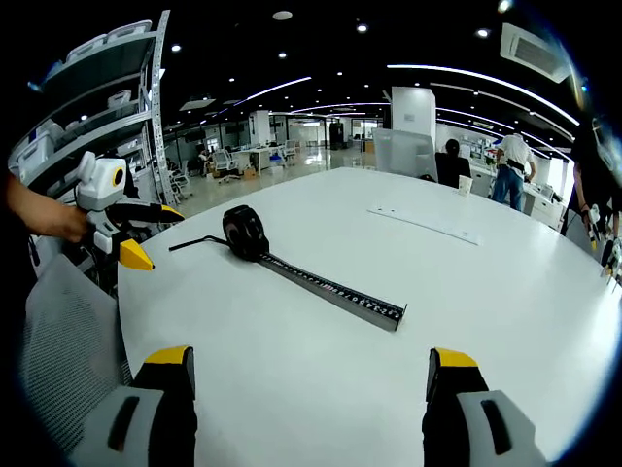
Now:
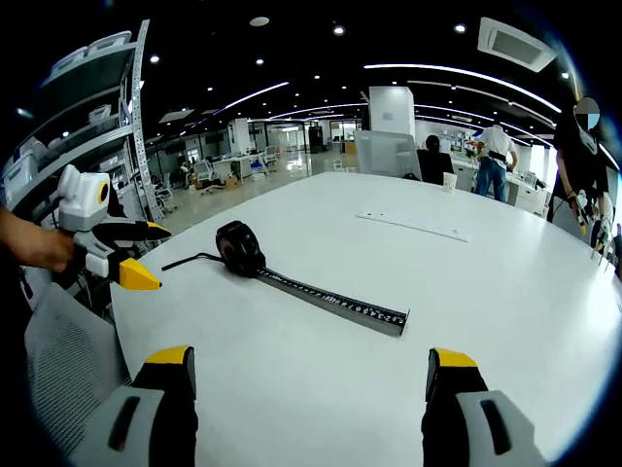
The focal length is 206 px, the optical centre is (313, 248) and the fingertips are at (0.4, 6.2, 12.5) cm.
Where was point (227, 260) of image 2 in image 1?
[233, 243]
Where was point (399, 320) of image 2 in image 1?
[395, 314]
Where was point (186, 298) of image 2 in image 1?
[189, 279]
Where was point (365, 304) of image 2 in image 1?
[362, 294]
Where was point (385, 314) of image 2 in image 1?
[381, 307]
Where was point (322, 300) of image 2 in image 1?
[320, 288]
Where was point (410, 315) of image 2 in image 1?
[407, 310]
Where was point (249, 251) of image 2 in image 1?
[253, 235]
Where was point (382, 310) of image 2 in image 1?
[379, 303]
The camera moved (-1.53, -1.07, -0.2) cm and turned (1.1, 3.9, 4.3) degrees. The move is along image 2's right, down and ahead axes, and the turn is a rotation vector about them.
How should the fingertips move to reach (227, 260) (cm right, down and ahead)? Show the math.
Match in image 1: (233, 243)
Lens distortion: too large to triangulate
Depth by eye ≈ 33.9 cm
Right of the camera ≈ -15.0 cm
Down from the camera ≈ 2.1 cm
From the fingertips = (right, down, depth) − fingertips = (-15.0, 2.1, 33.9) − (0.4, 6.2, 12.5) = (-15.4, -4.1, 21.4) cm
Between the fingers? no
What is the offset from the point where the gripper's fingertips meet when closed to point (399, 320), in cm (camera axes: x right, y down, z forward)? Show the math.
Match in image 1: (395, 314)
Lens distortion: too large to triangulate
Depth by eye ≈ 21.1 cm
Right of the camera ≈ 9.9 cm
Down from the camera ≈ 8.3 cm
From the fingertips = (right, down, depth) − fingertips = (9.9, 8.3, 21.1) − (0.4, 6.2, 12.5) = (9.5, 2.1, 8.6) cm
Between the fingers? no
